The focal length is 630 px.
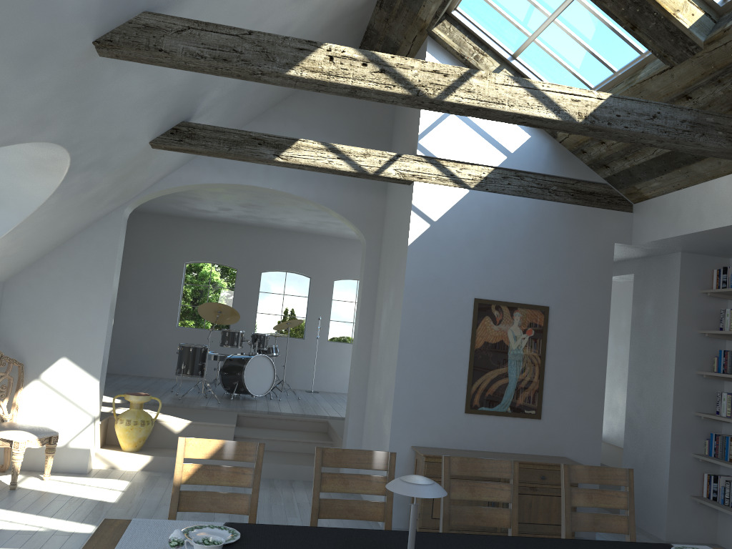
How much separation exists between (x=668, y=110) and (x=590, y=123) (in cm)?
57

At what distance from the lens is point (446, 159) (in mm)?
5912

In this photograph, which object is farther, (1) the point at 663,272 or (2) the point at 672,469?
(1) the point at 663,272

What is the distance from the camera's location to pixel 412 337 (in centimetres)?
570

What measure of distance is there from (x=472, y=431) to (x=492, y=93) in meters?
3.14

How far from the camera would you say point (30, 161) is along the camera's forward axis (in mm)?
4761

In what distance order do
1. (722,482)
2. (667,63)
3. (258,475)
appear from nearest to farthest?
(258,475)
(667,63)
(722,482)

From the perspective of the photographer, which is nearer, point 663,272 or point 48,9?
point 48,9

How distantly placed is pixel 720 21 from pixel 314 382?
925 centimetres

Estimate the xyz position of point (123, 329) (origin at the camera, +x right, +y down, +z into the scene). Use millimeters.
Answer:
(-4348, 993, 11359)

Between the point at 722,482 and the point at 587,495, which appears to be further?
the point at 722,482

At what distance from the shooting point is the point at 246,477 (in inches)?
136

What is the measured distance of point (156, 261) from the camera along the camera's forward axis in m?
11.5

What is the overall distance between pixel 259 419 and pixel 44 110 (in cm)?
530

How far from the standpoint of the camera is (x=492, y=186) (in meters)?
5.96

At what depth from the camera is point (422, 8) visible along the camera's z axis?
5641mm

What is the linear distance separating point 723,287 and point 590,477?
10.8 ft

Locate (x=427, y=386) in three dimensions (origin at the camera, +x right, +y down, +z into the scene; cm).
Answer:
(55, 100, 569)

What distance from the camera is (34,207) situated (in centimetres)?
513

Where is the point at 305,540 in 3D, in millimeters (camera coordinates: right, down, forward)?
(-261, 1152, 2742)

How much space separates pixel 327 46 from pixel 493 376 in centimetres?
338

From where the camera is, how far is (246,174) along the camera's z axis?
22.4 feet

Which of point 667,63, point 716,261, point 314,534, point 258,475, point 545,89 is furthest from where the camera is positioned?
point 716,261
